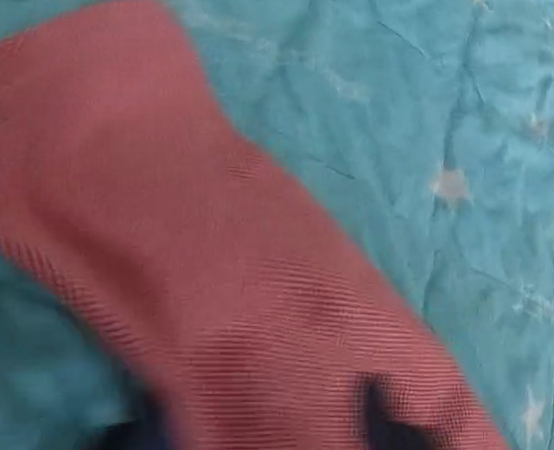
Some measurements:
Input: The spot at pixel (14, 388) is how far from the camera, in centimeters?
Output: around 8 centimeters
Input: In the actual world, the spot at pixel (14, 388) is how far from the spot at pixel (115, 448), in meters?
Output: around 0.02 meters
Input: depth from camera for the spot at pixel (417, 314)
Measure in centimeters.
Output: around 15 centimeters
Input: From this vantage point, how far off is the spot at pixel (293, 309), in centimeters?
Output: around 12 centimeters
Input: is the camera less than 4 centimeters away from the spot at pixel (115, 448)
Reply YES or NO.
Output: NO
